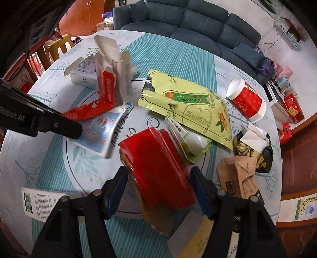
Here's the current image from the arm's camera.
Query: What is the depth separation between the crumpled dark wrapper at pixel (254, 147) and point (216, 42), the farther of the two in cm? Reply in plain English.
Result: Something like 101.0 cm.
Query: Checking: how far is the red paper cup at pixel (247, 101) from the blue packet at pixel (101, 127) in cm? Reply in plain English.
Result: Somewhere around 25.1 cm.
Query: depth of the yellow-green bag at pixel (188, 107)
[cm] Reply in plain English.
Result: The camera is 14.0 cm from the yellow-green bag at pixel (188, 107).
